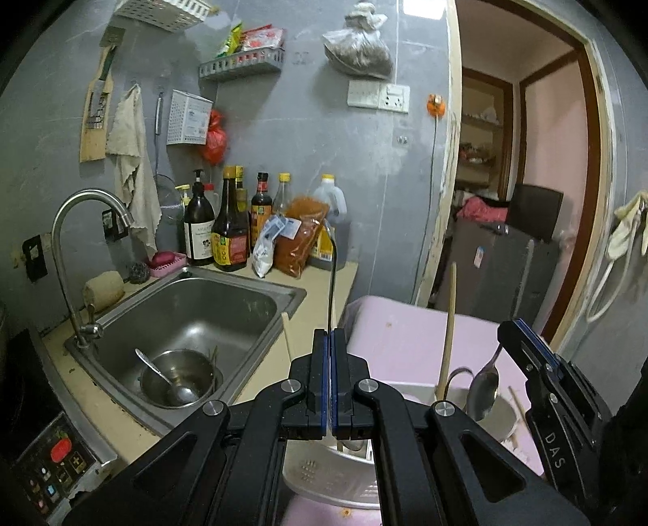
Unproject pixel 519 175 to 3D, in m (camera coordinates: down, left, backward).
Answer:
(-0.729, -1.454, -1.324)

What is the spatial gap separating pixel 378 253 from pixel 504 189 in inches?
60.78

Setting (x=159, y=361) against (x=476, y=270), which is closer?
(x=159, y=361)

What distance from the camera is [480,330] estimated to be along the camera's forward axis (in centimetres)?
44.4

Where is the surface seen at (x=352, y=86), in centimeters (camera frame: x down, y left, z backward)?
(-52.4, -7.6, -54.9)

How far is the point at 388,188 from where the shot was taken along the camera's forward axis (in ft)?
2.143

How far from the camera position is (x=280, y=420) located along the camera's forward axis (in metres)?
0.063

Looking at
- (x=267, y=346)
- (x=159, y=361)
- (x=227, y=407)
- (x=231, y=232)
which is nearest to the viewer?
(x=227, y=407)

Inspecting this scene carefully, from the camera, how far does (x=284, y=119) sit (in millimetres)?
637

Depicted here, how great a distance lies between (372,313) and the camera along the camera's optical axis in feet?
1.590

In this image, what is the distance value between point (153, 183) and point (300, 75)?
1.702 feet

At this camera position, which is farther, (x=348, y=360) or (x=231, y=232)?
(x=231, y=232)

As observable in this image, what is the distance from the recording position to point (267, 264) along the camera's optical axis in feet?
2.001

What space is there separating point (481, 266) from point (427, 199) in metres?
0.648

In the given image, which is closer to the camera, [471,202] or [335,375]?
[335,375]

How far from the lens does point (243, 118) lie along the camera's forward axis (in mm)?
658

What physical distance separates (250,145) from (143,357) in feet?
2.190

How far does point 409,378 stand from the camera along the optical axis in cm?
33.4

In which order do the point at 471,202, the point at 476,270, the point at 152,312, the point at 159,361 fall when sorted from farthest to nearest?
1. the point at 471,202
2. the point at 476,270
3. the point at 152,312
4. the point at 159,361

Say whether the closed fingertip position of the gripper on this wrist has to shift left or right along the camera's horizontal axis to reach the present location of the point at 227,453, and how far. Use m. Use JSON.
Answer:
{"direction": "left", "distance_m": 0.029}

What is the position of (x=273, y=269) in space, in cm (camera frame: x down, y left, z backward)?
(-1.0, 13.5, -65.0)

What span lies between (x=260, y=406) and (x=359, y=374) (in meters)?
0.040

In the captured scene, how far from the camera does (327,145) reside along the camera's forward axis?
64.2 centimetres

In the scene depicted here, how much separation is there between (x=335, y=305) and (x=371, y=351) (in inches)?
5.90

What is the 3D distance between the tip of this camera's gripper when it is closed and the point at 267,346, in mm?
270

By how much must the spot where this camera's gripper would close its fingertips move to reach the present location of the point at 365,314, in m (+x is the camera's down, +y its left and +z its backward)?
(0.048, -0.081, -0.358)

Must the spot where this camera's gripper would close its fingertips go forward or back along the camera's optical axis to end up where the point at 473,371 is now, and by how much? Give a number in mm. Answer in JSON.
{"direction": "forward", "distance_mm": 208}
